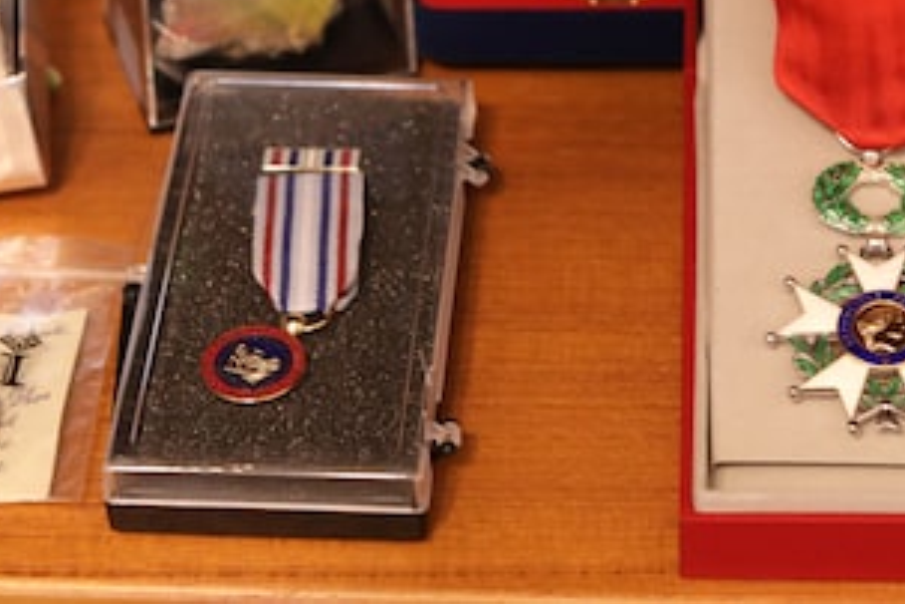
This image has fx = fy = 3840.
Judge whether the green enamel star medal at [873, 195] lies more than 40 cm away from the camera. Yes
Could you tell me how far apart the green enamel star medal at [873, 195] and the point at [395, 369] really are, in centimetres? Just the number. 9.3
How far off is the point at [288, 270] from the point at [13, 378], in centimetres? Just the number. 5.4
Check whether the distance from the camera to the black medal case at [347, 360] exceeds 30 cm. Yes
